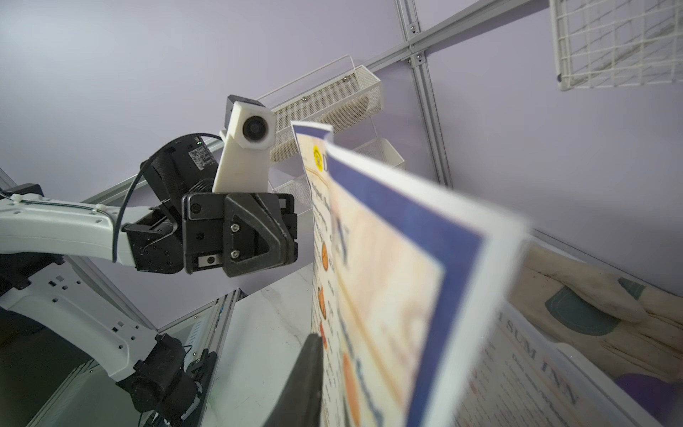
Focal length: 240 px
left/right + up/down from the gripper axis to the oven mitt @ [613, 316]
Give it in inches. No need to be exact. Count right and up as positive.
14, -6

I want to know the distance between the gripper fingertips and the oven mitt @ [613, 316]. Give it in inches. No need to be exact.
16

